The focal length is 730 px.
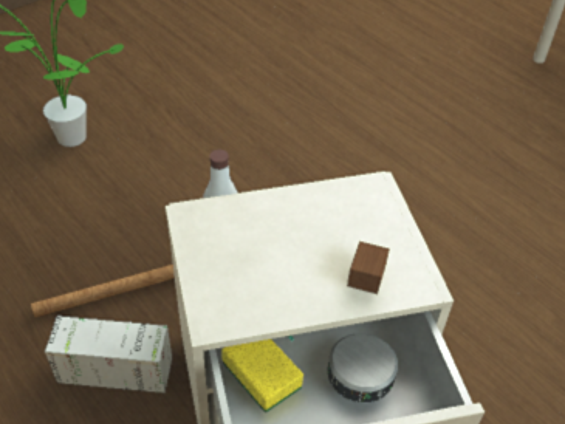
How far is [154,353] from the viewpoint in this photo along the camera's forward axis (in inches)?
42.45

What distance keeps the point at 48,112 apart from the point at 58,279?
1.276 ft

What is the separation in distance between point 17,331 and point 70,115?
486mm

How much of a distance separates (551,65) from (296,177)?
728 millimetres

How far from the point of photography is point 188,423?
1100 mm

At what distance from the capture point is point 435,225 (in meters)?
1.407

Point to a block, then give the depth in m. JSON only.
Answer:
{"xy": [367, 266], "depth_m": 0.877}

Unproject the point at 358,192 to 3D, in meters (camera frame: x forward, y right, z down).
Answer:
(1.014, 0.104, -0.026)

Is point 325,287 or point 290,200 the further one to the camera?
point 290,200

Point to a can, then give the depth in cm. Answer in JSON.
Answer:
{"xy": [362, 367], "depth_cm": 89.1}

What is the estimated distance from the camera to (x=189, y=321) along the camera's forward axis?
2.803 feet

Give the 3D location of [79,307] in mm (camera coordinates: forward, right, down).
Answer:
(1244, -352, 165)

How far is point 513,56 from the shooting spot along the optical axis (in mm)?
1801

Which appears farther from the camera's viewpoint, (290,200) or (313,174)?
(313,174)

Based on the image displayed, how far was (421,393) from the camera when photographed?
35.77 inches

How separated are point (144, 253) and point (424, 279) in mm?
604

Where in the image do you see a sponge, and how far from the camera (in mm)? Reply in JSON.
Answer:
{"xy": [263, 372], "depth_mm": 883}

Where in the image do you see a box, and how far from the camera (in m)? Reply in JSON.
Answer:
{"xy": [110, 353], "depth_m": 1.075}

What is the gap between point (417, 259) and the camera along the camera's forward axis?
36.77 inches

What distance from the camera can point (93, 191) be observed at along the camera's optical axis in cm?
144.1
